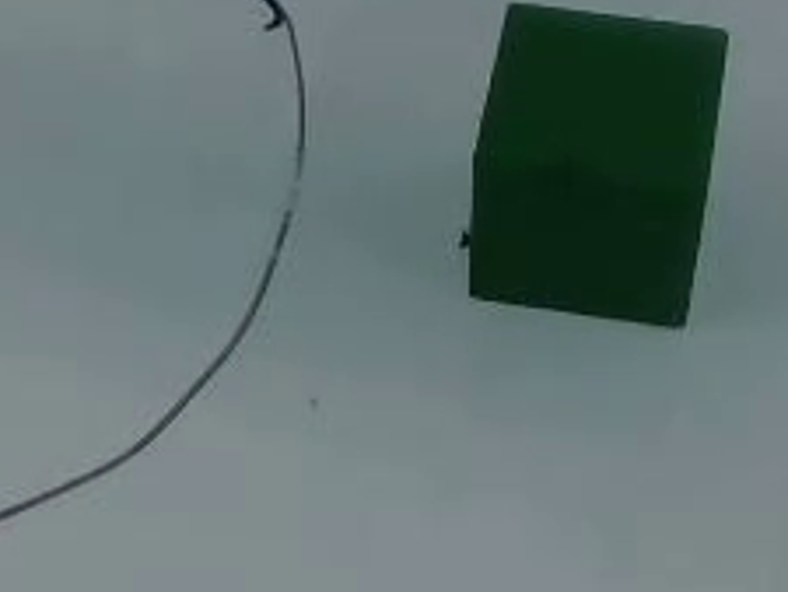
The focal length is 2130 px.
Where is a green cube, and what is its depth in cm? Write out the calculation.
Pixel: (593, 159)
Endpoints: (572, 309), (612, 18)
Span in pixels = sqrt((612 - 572)**2 + (309 - 18)**2) = 294 px
Actual span ~ 6.5 cm
Distance from the camera = focal length * actual span / span in pixels = 2130 * 6.5 / 294 = 47.1 cm
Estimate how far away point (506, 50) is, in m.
0.466
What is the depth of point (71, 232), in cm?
50.6
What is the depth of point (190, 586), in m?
0.439
